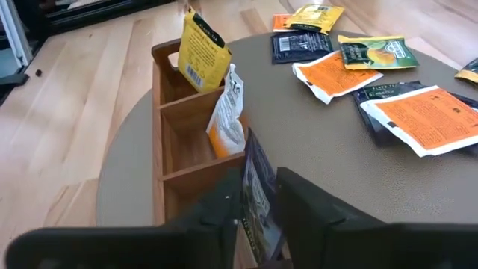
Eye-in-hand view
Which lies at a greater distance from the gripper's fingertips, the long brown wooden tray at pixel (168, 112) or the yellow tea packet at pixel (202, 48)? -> the yellow tea packet
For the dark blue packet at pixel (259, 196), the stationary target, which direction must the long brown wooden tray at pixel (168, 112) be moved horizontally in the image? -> right
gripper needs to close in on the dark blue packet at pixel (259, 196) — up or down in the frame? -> down
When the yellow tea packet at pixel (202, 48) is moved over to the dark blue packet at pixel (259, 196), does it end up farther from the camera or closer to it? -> closer
